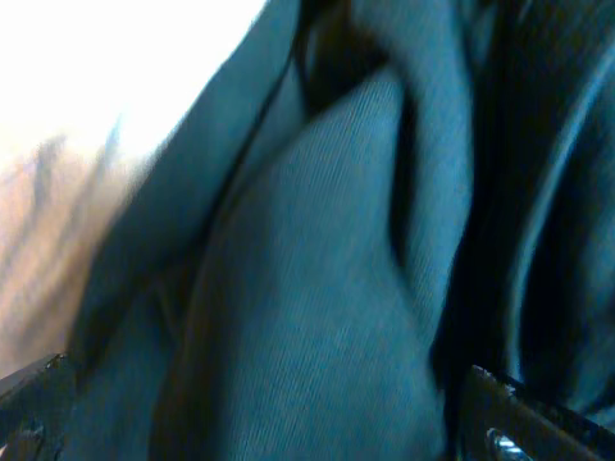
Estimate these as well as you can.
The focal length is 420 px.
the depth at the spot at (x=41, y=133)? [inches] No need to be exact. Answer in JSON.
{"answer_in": 5}
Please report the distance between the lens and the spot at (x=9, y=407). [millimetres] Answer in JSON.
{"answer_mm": 68}
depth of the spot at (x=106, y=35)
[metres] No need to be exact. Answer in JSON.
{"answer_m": 0.13}
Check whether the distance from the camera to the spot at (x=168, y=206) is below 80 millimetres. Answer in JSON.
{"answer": false}
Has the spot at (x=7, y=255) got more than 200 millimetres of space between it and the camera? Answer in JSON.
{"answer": false}
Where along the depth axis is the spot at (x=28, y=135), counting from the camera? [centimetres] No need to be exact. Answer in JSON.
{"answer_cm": 13}
